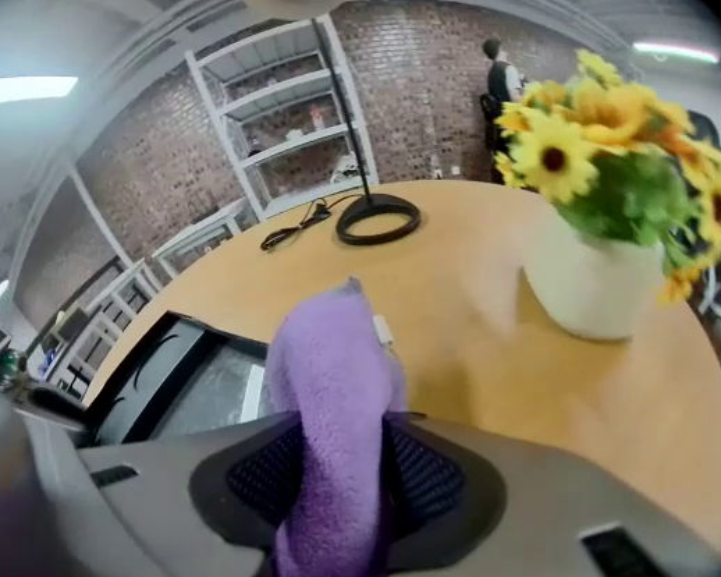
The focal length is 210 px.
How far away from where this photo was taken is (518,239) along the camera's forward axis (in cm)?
22.4

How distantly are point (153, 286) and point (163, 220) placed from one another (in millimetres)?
930

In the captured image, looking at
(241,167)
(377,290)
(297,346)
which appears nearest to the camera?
(297,346)

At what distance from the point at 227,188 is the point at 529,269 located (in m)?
2.532

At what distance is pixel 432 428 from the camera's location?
68 millimetres

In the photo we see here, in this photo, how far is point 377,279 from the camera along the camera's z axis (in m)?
0.231

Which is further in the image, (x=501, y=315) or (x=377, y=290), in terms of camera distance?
(x=377, y=290)

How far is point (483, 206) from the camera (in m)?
0.311

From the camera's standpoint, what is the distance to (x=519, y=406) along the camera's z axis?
99 millimetres

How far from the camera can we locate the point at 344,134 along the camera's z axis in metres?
1.811

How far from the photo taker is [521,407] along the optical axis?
98mm

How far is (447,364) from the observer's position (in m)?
0.135

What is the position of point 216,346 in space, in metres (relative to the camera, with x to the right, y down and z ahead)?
(-0.158, 0.061, 0.194)

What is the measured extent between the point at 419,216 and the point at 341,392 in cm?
29.9

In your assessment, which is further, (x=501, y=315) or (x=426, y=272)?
(x=426, y=272)

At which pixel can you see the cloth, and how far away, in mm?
[333,377], 84 mm

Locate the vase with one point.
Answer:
[589, 285]

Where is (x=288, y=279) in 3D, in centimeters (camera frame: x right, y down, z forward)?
(-9.8, -1.3, 27.8)

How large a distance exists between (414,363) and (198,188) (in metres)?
2.670
